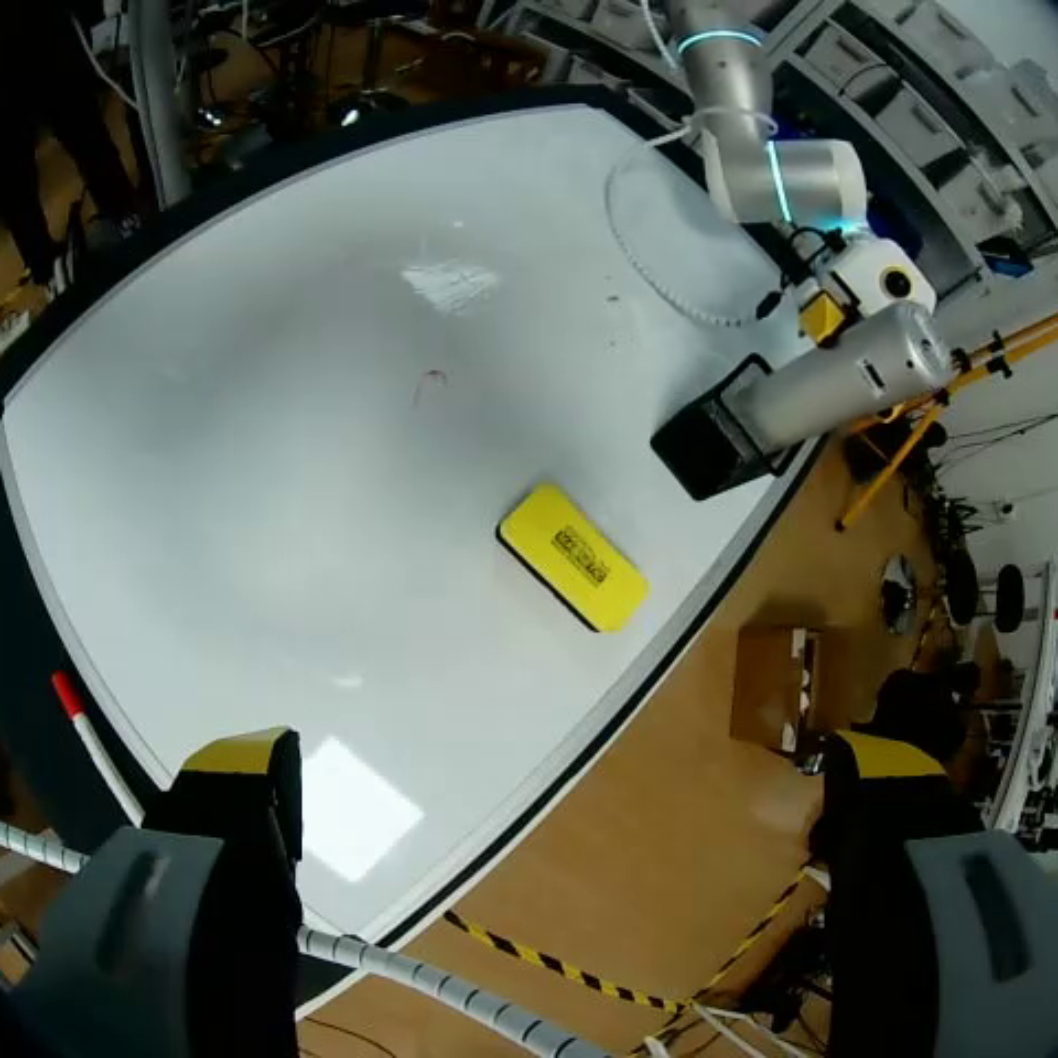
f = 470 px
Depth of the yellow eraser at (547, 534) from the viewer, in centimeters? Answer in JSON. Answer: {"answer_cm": 31.3}
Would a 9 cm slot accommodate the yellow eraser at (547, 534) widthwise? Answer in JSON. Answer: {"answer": true}
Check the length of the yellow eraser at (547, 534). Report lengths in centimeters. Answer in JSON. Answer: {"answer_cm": 10.7}
